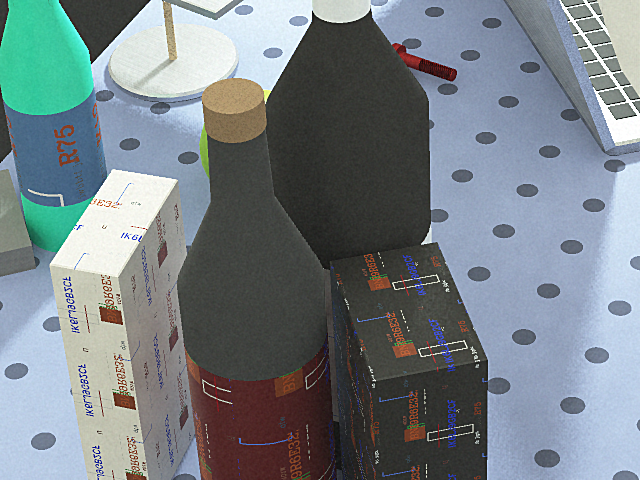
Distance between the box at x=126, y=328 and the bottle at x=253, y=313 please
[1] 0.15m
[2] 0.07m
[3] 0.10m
[3] 0.10m
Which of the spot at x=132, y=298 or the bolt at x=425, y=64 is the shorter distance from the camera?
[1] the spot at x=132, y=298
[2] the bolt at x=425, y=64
[1] the spot at x=132, y=298
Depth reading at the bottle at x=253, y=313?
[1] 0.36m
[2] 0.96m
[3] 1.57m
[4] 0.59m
[2] 0.96m
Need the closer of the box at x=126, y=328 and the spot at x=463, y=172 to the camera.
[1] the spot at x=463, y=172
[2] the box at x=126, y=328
[2] the box at x=126, y=328
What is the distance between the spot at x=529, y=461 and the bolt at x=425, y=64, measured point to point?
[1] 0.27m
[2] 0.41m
[2] 0.41m
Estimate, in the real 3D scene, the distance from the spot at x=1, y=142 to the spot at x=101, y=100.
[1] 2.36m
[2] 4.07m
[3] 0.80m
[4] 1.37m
[4] 1.37m
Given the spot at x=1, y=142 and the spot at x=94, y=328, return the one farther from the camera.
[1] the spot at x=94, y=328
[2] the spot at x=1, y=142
[2] the spot at x=1, y=142
